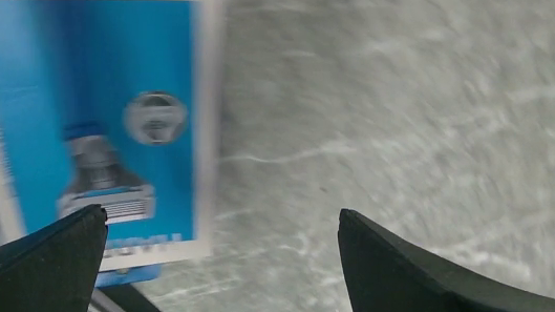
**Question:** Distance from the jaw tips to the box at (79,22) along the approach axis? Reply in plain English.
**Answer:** The fingertips would come level with the box at (79,22) after a forward move of 7.0 cm.

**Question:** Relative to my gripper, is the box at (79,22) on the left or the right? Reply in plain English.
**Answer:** Horizontally, the box at (79,22) is offset from the gripper to the left.

